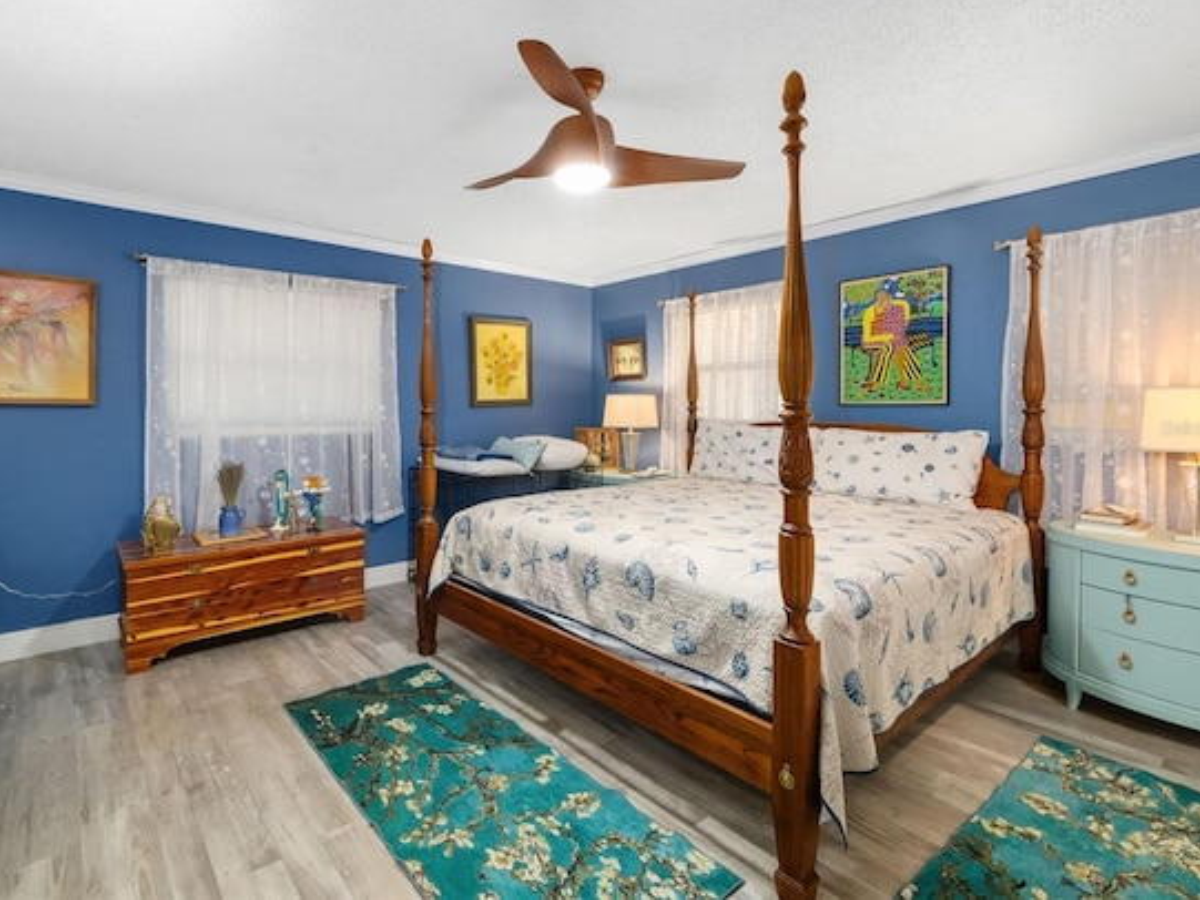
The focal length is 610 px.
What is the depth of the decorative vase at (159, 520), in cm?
306.5
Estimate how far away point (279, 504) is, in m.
3.568
